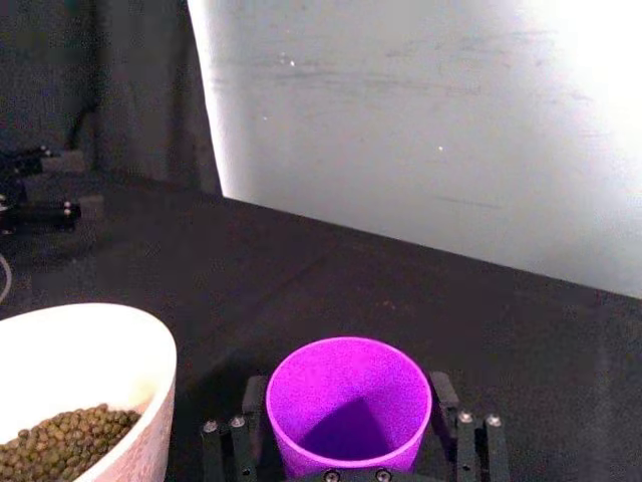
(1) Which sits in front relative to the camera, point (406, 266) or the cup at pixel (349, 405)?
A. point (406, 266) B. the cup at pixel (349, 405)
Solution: B.
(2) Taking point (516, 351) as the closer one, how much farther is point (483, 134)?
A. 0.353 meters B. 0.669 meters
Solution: A.
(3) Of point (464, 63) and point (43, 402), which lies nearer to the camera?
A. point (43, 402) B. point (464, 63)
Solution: A.
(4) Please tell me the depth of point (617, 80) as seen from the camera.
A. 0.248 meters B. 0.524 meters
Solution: B.
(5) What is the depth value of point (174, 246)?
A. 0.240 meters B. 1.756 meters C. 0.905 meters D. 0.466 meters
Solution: D.
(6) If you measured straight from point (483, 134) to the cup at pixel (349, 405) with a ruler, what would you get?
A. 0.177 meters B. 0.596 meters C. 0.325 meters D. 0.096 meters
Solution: B.
